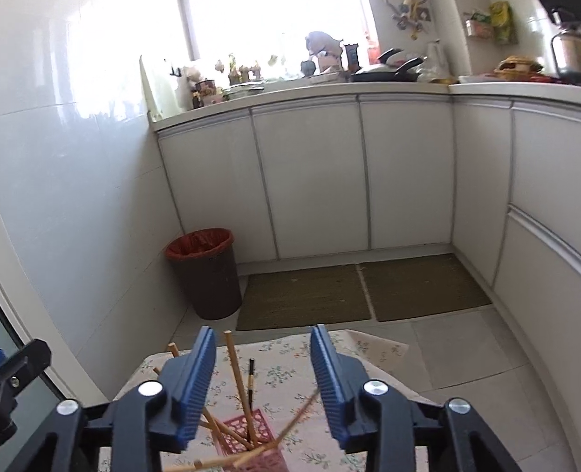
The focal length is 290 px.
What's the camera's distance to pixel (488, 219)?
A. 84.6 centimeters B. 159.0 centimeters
A
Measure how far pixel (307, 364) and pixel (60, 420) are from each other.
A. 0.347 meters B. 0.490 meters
B
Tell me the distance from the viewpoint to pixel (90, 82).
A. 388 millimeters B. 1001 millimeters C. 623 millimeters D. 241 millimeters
C
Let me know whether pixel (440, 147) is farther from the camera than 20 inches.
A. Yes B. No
A
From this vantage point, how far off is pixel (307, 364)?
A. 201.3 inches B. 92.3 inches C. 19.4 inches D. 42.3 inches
C
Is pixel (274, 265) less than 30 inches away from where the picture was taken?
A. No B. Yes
A
